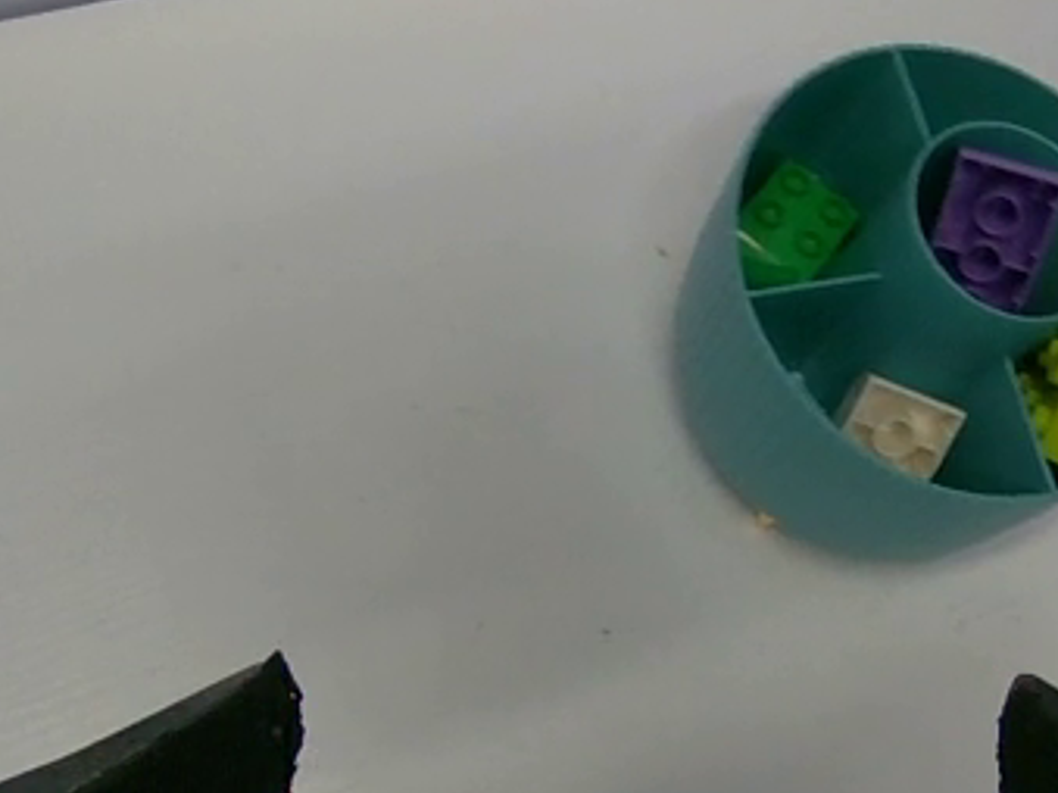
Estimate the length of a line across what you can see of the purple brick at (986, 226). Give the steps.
Actual span ≈ 3.2 cm
Opposite edges: (940, 211), (1047, 247)
Apparent span = √((1047 - 940)² + (247 - 211)²) = 113 px
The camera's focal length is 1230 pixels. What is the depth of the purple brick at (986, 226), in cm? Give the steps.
Distance from the camera = focal length · actual span / apparent span = 1230 · 3.2 / 113 = 34.8 cm
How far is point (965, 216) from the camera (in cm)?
35.2
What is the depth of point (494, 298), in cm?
41.3
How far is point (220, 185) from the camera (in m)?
0.40
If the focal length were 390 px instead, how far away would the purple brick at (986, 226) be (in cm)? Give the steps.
Distance from the camera = focal length · actual span / apparent span = 390 · 3.2 / 113 = 11.0 cm
